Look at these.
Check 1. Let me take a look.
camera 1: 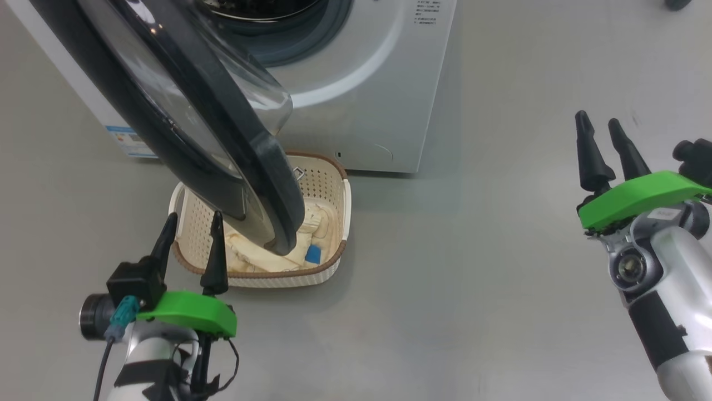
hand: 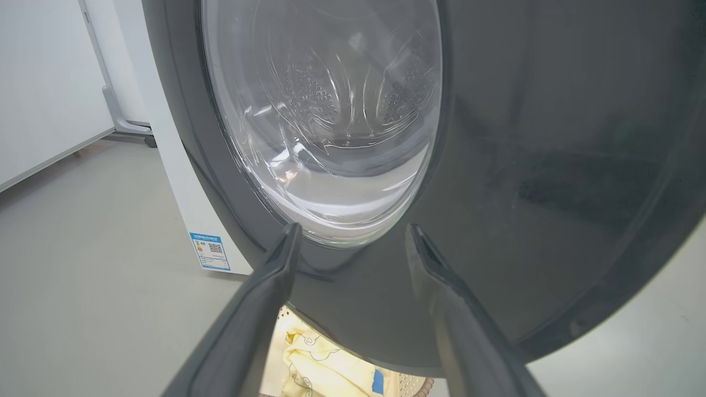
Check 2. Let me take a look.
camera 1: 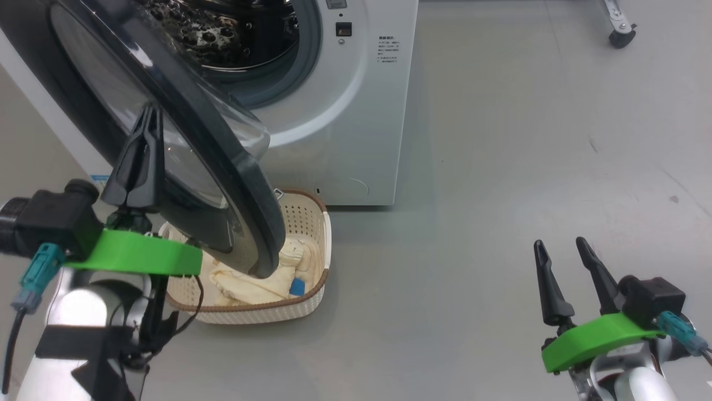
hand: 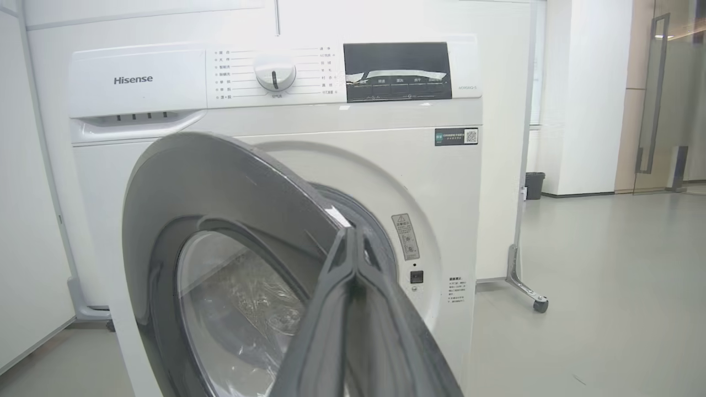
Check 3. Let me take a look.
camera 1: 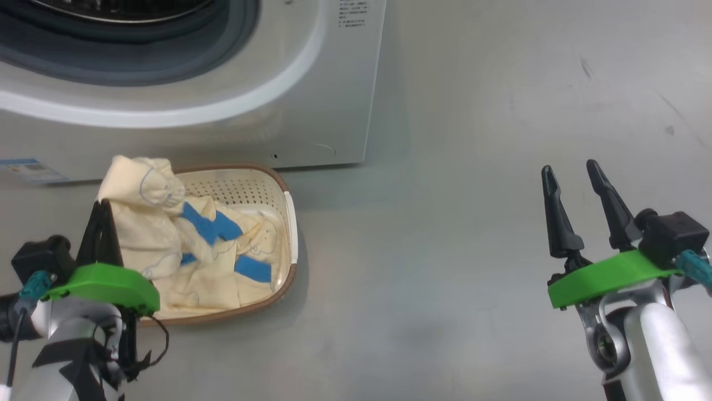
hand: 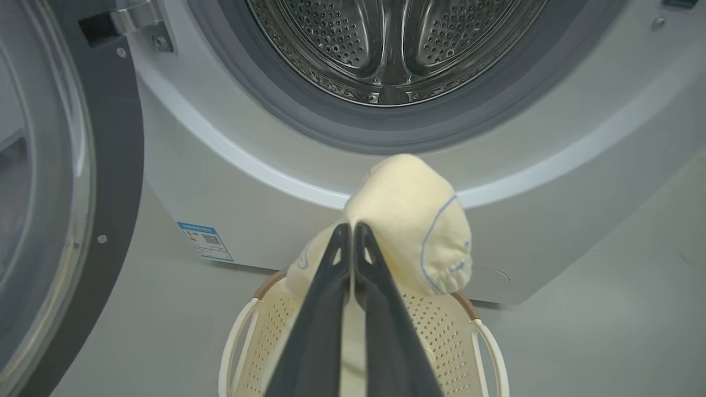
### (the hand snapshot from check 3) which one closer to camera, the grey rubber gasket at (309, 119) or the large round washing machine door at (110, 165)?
the large round washing machine door

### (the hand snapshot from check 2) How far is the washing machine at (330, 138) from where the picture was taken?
370 millimetres

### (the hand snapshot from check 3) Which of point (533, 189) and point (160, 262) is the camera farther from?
point (160, 262)

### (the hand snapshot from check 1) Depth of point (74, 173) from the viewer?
860 millimetres

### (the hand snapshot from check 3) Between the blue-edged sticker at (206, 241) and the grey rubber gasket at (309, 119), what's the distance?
307 millimetres

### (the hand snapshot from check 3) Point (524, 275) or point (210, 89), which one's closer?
point (210, 89)

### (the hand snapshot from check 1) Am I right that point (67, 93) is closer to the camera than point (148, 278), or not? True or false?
false

